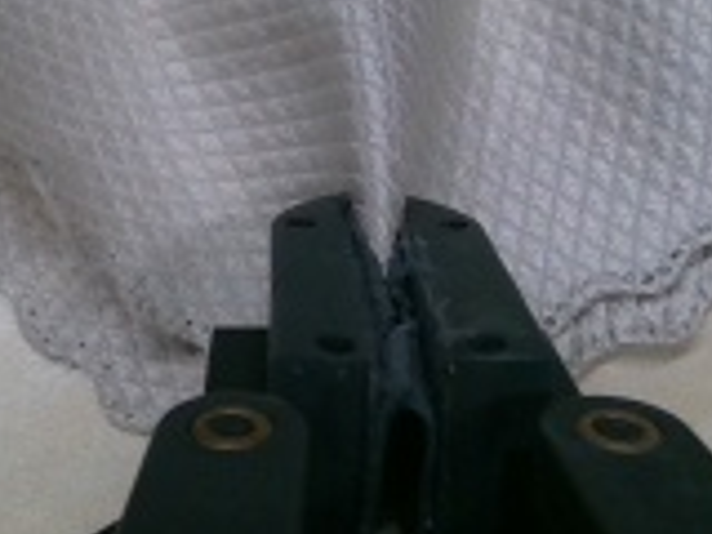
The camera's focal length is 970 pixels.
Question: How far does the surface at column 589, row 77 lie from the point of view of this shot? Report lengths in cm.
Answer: 11.1 centimeters

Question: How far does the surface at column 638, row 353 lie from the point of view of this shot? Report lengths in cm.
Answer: 9.8 centimeters

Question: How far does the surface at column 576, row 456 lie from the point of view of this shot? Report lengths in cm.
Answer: 7.2 centimeters

